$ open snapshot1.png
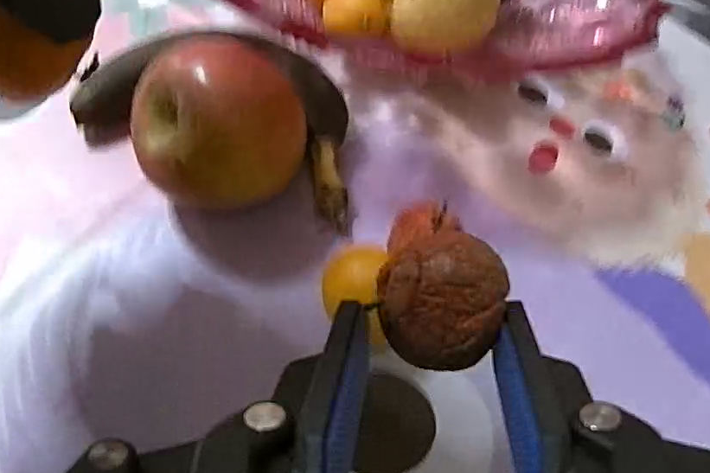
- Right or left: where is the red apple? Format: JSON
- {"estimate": "left"}
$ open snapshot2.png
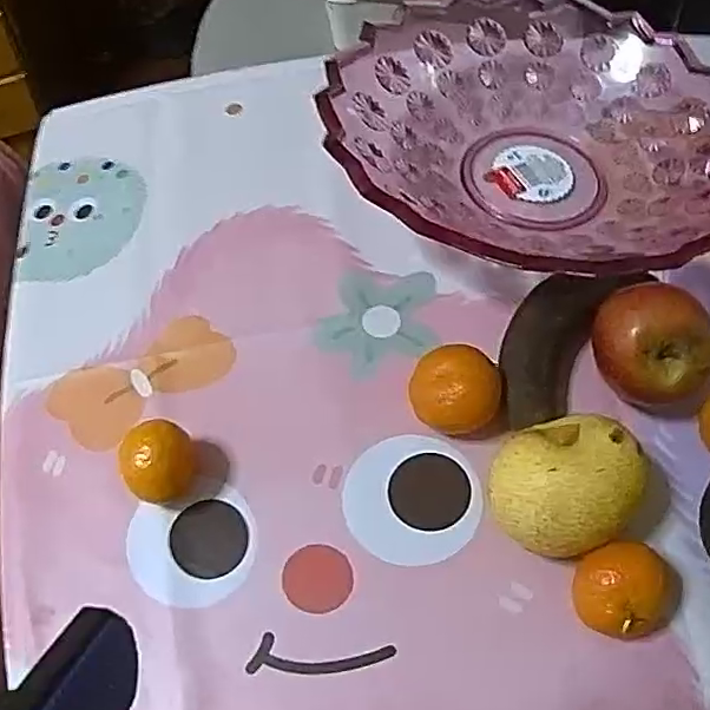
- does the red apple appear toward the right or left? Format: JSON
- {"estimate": "right"}
